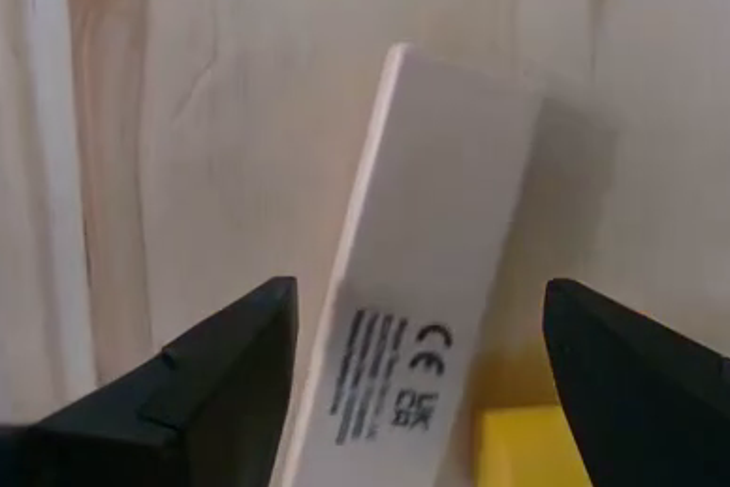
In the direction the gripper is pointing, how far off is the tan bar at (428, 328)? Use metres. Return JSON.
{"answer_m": 0.006}

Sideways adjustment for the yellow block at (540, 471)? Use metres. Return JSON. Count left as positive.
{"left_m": -0.020}

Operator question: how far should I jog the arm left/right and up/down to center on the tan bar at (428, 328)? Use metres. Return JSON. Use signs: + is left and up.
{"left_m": 0.000, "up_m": -0.007}

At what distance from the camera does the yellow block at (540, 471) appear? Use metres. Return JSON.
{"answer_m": 0.111}

